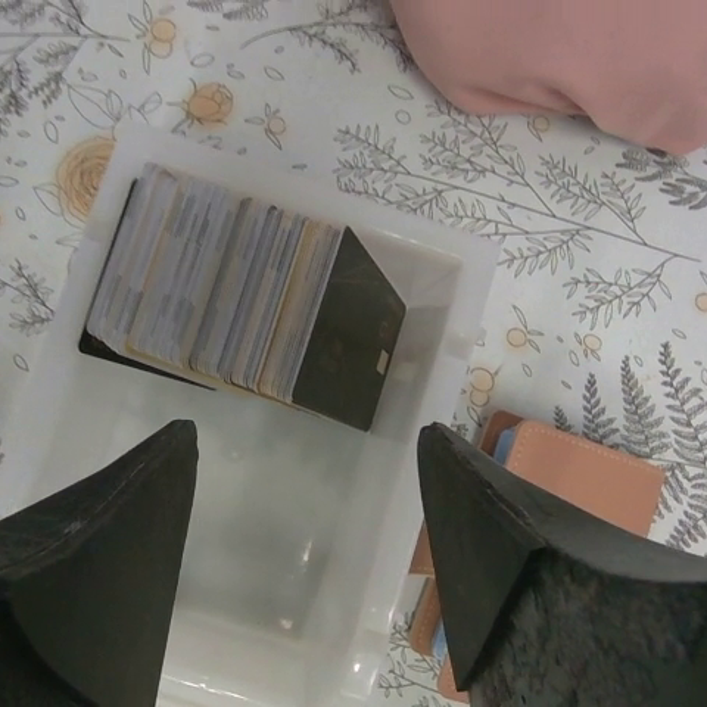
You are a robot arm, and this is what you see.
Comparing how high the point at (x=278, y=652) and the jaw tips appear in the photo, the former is lower.
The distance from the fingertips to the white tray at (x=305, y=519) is 12.0 cm.
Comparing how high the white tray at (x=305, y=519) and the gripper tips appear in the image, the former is lower.
